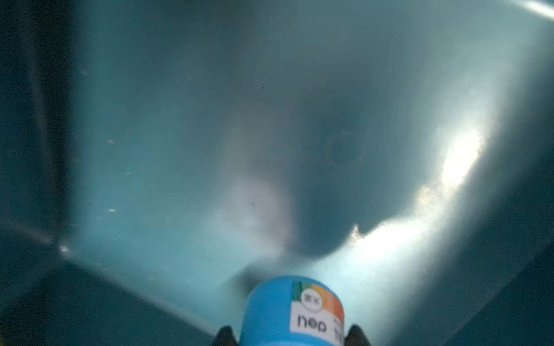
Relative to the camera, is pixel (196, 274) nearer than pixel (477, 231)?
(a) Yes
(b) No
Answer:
b
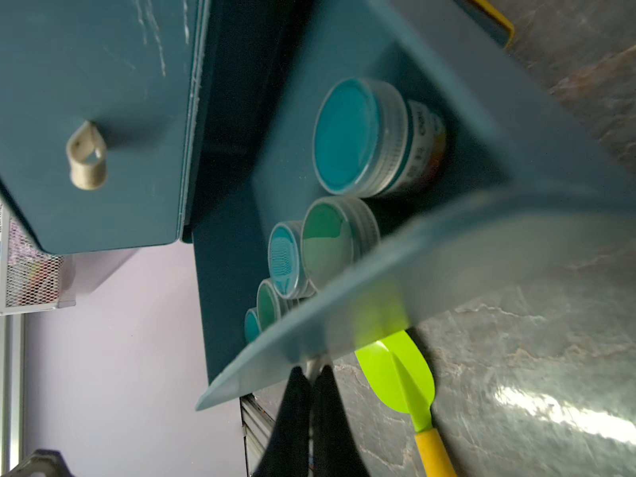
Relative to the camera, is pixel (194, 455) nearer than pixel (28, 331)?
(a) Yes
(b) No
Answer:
b
